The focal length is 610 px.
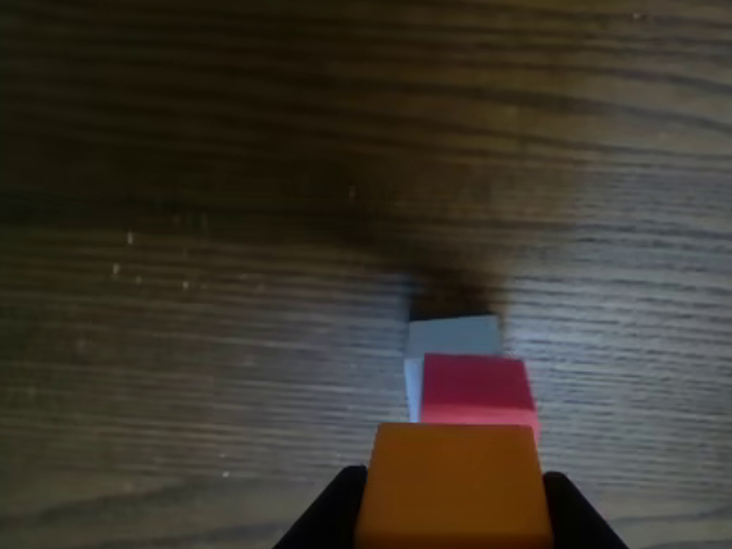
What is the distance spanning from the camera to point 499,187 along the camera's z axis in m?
0.17

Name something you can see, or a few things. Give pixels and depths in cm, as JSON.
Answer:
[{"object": "red cube", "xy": [476, 389], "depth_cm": 13.4}, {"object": "orange cube", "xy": [455, 497], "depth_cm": 8.0}, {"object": "white cube", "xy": [446, 338], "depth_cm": 17.3}]

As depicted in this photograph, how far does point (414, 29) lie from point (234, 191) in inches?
2.59

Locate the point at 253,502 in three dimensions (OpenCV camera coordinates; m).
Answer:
(-0.036, 0.075, 0.205)

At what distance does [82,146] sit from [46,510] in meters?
0.12

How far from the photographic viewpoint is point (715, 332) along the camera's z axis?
171 mm

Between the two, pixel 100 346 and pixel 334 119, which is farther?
pixel 100 346

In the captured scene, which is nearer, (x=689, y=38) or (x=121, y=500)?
(x=689, y=38)

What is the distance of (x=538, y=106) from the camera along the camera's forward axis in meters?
0.16

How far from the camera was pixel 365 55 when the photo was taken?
0.16 meters

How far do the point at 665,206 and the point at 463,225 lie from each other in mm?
57

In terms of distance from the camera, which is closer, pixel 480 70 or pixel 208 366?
pixel 480 70

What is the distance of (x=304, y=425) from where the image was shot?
195mm

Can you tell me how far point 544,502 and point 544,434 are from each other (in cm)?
11.4

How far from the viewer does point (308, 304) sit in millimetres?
183

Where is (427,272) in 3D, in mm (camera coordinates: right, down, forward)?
(18, 0, 176)

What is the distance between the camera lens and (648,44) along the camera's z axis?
15.2 cm

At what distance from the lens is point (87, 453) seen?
0.678ft
